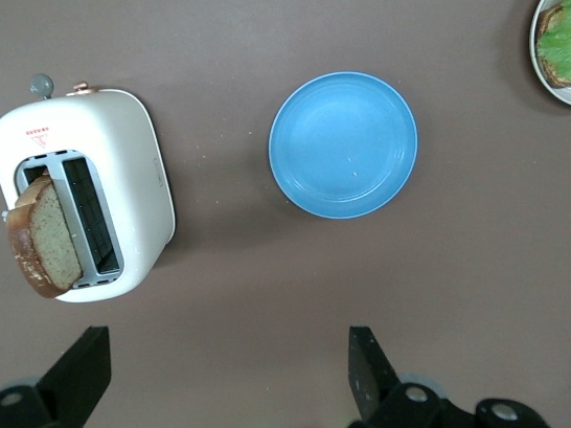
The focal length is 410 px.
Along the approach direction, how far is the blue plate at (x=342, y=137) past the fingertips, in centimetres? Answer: I'd say 39.7 cm.
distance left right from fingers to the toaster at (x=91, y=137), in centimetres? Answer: Probably 15.4 cm to the left.
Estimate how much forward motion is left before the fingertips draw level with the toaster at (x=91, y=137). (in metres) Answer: Roughly 0.245 m.
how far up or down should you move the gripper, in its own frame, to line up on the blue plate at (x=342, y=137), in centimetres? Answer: Move the gripper 8.7 cm up.
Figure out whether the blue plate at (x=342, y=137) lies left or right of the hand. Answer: Looks like right.
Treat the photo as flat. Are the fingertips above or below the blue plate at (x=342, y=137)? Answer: In the photo, the fingertips are below the blue plate at (x=342, y=137).
